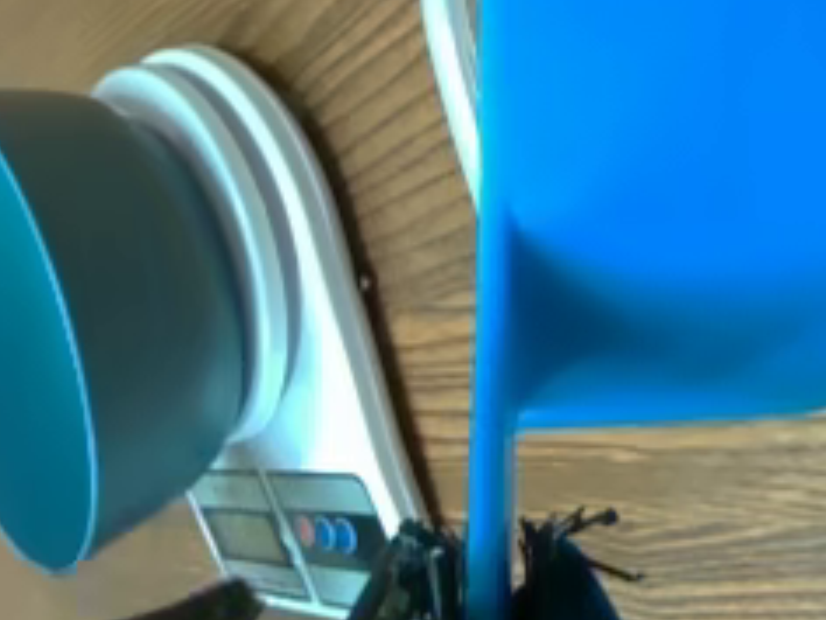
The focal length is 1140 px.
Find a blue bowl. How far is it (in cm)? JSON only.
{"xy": [71, 288], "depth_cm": 31.4}
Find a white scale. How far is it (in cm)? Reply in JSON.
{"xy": [302, 499], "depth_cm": 41.1}
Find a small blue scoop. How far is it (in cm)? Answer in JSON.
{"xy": [740, 131], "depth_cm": 8.9}
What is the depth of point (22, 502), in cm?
41.3
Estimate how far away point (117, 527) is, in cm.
34.7
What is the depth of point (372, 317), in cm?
39.1
